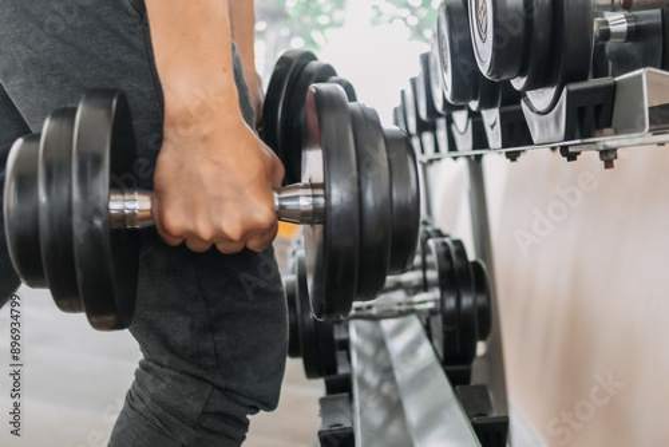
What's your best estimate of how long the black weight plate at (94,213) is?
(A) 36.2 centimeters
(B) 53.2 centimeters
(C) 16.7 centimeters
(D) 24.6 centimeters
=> (C)
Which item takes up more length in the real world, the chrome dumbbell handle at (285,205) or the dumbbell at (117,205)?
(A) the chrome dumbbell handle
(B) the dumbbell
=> (B)
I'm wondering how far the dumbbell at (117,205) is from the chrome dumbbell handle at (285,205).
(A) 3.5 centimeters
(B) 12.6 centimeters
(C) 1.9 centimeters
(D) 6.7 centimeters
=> (B)
